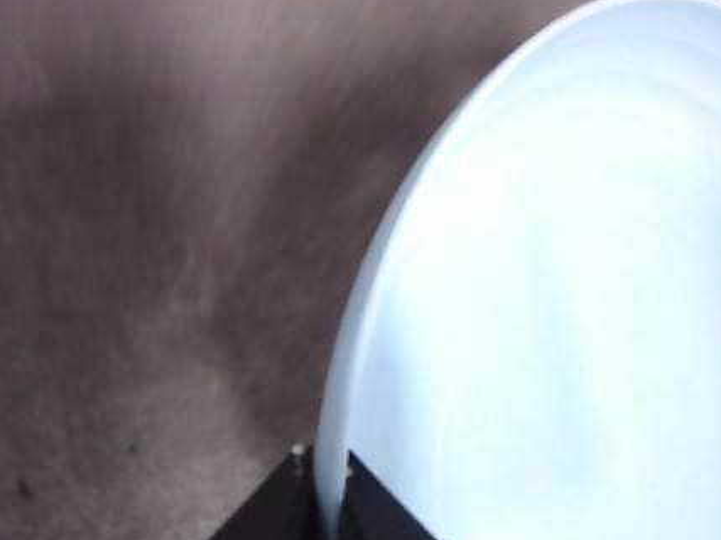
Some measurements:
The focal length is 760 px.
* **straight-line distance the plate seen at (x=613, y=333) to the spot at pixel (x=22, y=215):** 158 millimeters
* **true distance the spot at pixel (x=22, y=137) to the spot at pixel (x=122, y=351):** 64 millimeters
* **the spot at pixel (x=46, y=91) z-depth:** 209 millimeters
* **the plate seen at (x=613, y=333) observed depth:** 202 millimeters
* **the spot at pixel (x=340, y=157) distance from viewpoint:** 228 millimeters
